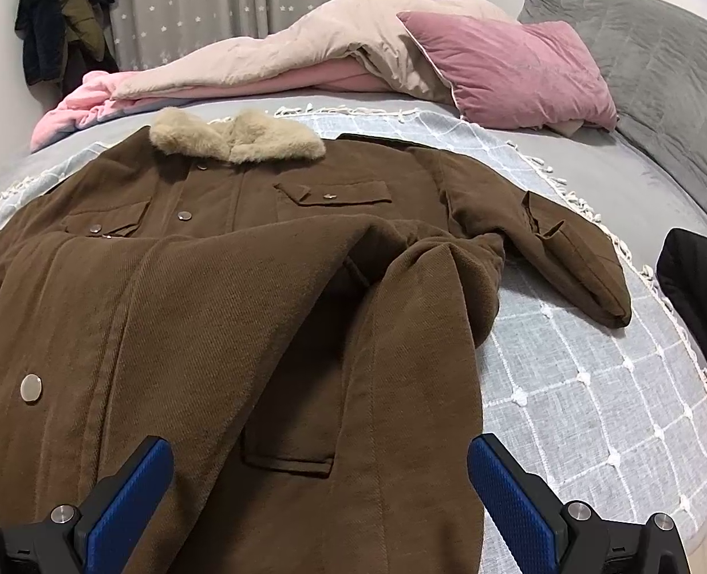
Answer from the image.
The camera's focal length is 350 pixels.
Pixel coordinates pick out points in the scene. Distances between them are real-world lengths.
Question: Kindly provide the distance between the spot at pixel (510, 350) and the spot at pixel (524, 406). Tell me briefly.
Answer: About 4.9 cm.

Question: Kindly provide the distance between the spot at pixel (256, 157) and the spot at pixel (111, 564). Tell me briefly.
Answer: About 43.6 cm.

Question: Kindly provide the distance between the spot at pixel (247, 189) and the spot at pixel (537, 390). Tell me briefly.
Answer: About 35.0 cm.

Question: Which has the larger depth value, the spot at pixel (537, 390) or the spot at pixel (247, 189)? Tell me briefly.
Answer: The spot at pixel (247, 189) is deeper.

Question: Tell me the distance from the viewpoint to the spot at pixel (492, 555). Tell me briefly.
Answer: 14.7 cm from the camera.

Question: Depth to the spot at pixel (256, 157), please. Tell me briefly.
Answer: Its depth is about 41.4 cm.

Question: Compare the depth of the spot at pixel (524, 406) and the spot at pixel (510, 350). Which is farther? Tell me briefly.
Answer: I'd go with the spot at pixel (510, 350).

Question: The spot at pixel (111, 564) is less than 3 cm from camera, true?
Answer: Nope.

